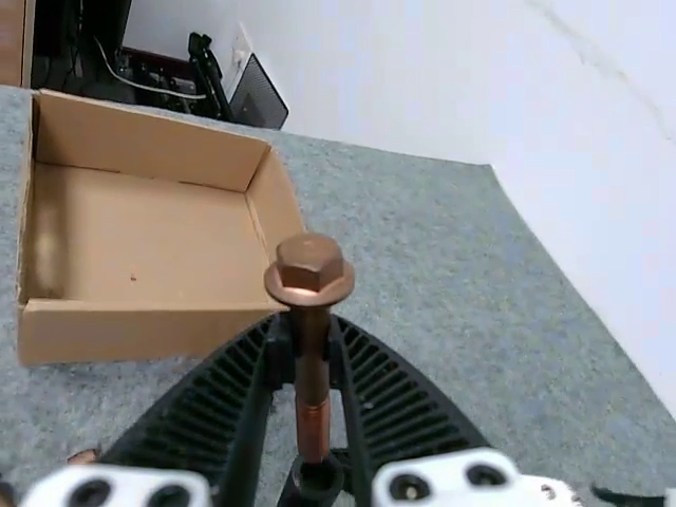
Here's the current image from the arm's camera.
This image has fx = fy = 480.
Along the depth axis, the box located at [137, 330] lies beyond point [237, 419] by 8.7 inches.
